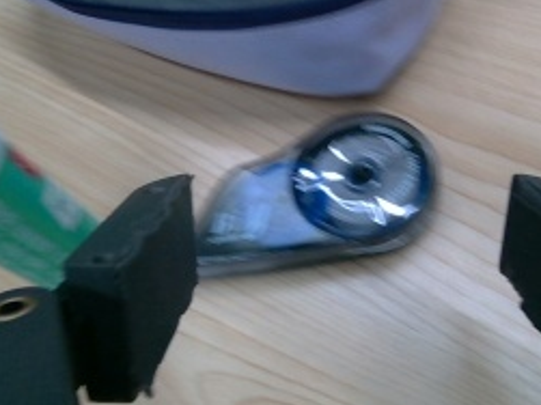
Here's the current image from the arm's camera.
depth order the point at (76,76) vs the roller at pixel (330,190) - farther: point at (76,76)
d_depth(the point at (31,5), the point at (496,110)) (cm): 10.5
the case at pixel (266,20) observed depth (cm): 14.4
